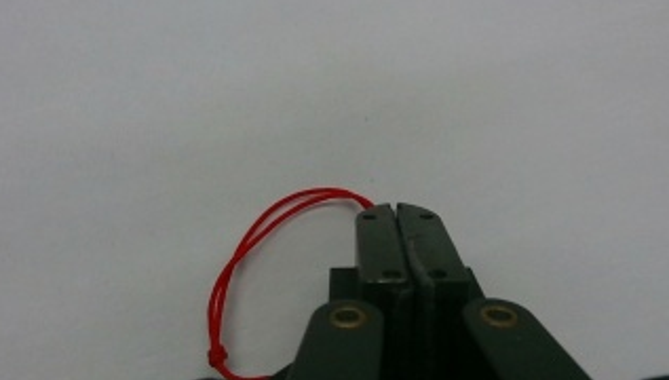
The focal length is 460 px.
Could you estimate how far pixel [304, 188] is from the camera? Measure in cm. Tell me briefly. Around 13.4 cm.
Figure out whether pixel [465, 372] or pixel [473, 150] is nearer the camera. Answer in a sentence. Pixel [465, 372] is in front.
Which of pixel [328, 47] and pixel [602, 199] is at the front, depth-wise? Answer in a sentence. The nearer one is pixel [602, 199].
